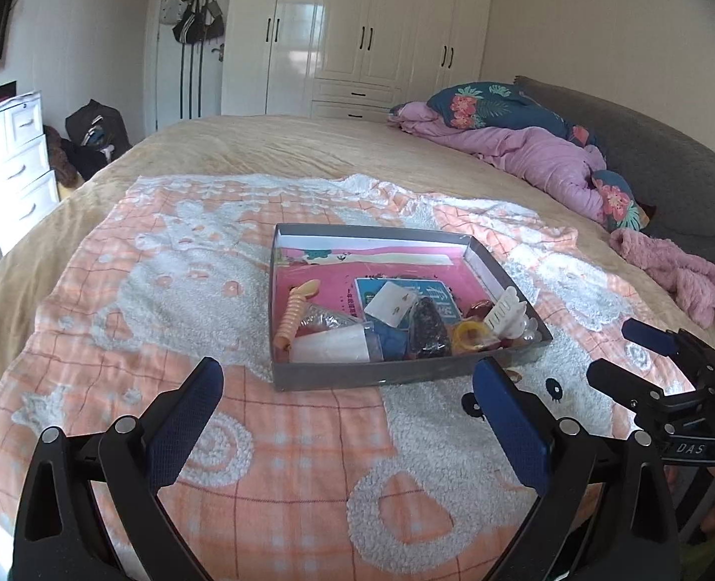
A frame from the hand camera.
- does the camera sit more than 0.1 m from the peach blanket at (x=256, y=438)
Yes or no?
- yes
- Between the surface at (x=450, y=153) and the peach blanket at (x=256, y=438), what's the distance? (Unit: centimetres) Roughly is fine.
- Roughly 139 cm.
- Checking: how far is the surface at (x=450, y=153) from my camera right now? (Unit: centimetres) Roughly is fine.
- Somewhere near 127 cm.
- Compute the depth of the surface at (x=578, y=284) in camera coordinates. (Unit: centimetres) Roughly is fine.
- 48 cm from the camera.
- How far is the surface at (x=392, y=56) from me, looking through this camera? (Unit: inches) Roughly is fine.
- I'd estimate 84 in.
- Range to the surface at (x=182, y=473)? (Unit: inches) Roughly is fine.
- Roughly 7 in.
